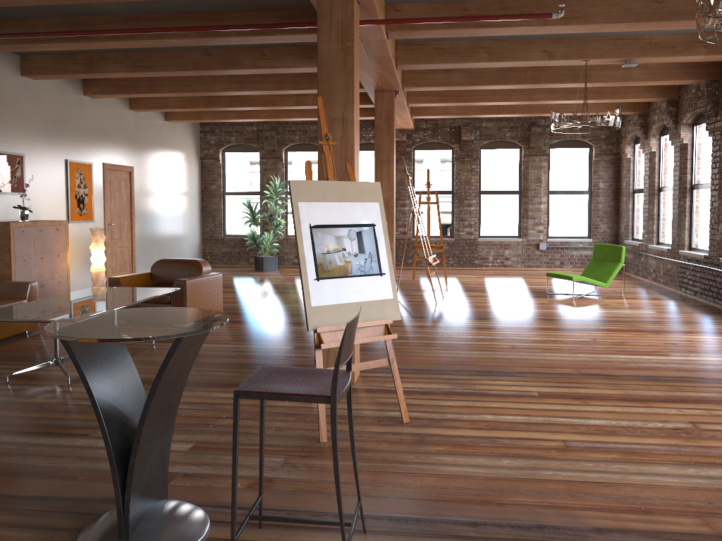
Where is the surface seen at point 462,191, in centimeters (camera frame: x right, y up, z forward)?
(225, 110, 1382)

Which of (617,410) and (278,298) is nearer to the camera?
(617,410)

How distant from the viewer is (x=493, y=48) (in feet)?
24.5

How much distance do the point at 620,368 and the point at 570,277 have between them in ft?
13.4

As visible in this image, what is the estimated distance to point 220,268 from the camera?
46.6 ft

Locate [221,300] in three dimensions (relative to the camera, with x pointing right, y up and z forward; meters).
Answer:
(-1.75, -0.74, 7.84)

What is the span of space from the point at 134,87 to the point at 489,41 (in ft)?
17.8

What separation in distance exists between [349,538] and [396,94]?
773 centimetres

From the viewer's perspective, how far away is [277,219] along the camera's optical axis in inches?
539

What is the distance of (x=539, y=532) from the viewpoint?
2.68 meters

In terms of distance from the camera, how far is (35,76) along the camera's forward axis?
8.28 m

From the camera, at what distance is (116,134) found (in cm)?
1071

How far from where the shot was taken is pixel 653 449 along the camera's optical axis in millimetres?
3582

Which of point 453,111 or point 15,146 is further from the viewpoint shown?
point 453,111

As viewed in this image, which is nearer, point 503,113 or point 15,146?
point 15,146

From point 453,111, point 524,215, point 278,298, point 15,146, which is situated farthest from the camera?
point 524,215

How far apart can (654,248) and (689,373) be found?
6.53 m

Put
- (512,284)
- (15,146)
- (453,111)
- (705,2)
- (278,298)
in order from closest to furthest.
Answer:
(705,2) → (15,146) → (278,298) → (512,284) → (453,111)

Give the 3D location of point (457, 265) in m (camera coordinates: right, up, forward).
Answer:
(2.15, -0.53, 13.93)

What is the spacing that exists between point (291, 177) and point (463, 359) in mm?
9486

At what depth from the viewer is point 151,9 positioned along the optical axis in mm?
6315

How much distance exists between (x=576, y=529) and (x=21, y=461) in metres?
2.88

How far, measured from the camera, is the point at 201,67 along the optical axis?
7927 mm
